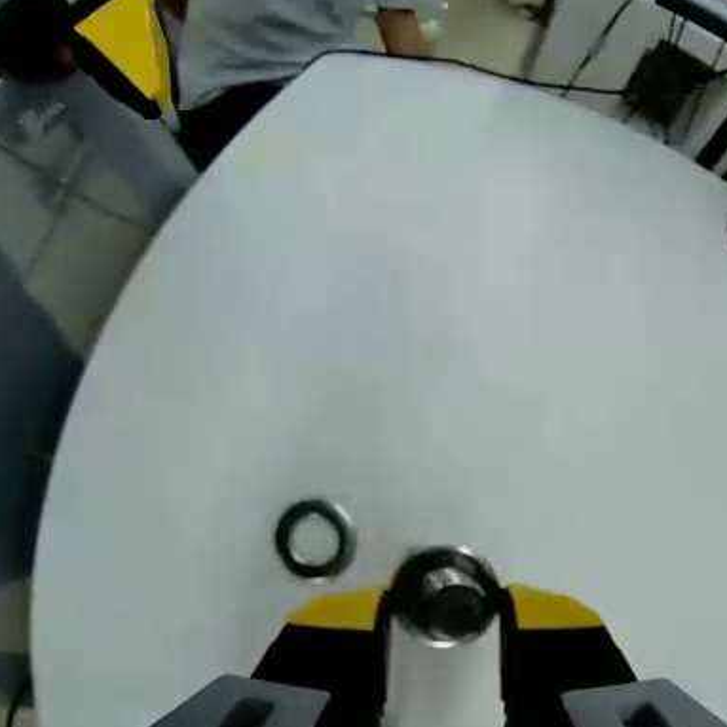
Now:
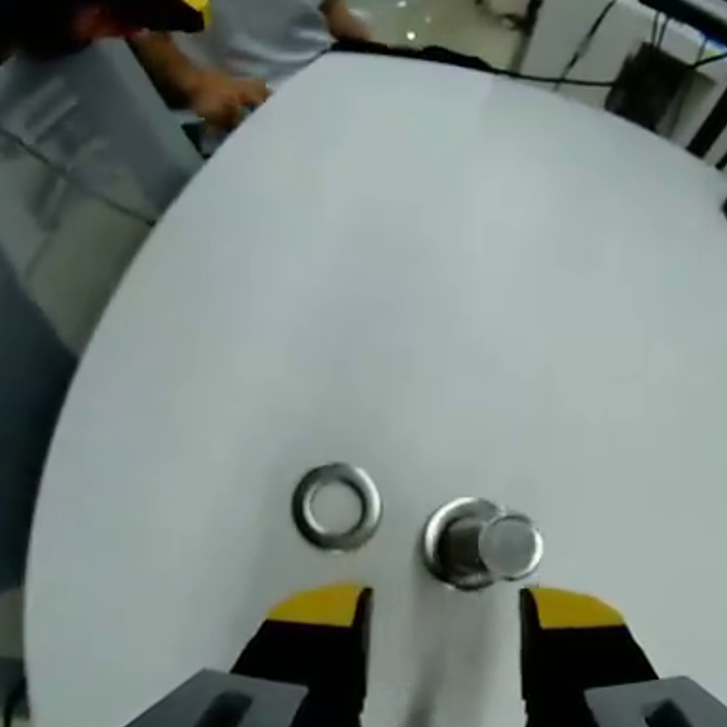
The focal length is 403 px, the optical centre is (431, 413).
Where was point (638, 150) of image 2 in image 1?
[648, 164]
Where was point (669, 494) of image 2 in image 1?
[645, 533]
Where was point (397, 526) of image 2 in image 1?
[375, 558]
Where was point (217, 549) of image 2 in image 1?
[210, 570]
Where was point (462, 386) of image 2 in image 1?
[444, 423]
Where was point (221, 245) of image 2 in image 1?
[214, 267]
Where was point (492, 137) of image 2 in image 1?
[494, 150]
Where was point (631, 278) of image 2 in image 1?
[627, 307]
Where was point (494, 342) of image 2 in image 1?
[479, 378]
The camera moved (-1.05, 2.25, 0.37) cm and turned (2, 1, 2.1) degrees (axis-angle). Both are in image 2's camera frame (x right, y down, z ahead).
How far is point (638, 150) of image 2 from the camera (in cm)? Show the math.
Same point in image 1: (648, 164)
Lens distortion: too large to triangulate
Estimated depth ≈ 26.4 cm
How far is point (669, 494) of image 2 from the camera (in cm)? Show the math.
Same point in image 1: (645, 533)
Lens distortion: too large to triangulate
Estimated depth ≈ 17.0 cm
